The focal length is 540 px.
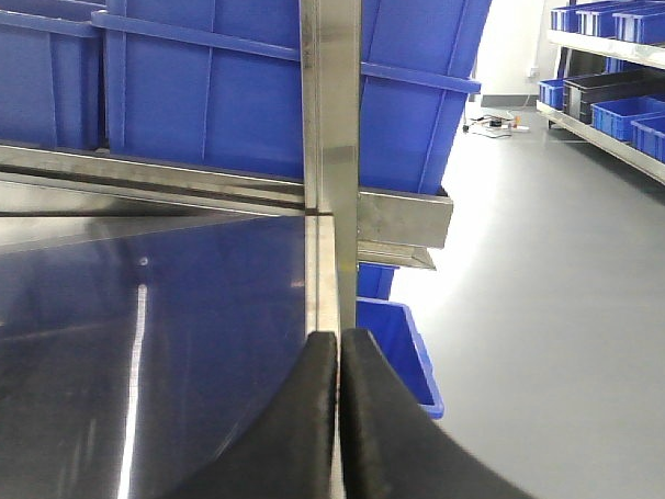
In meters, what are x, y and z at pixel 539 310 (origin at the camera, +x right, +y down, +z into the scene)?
(0.731, 0.217, 1.929)

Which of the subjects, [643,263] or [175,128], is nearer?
[175,128]

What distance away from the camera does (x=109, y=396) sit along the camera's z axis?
352 mm

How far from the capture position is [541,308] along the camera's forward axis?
1936mm

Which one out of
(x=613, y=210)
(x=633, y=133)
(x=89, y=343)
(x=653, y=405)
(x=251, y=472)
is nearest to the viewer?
(x=251, y=472)

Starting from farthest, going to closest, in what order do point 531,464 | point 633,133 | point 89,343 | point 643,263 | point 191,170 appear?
point 633,133 > point 643,263 > point 531,464 > point 191,170 > point 89,343

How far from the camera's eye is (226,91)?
0.678m

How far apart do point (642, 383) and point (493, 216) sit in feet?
4.210

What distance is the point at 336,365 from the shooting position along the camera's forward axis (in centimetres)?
10.1

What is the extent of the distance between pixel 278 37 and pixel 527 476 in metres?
1.114

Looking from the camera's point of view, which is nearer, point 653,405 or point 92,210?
point 92,210

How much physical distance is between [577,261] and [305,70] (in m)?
2.008

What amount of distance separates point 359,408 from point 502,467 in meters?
1.358

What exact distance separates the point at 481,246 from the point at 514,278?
0.981 ft

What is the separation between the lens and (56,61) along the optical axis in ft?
2.148

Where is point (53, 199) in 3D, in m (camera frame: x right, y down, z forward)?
(-0.331, -0.060, 0.652)

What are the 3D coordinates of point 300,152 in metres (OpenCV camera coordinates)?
(-0.043, -0.128, 0.715)

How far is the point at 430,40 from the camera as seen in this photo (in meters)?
0.664

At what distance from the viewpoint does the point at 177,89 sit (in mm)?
678

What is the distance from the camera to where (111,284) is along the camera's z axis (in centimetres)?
48.9

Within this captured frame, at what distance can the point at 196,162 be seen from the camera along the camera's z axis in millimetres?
718

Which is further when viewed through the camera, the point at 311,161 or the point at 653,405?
the point at 653,405

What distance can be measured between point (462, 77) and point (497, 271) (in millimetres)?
1624
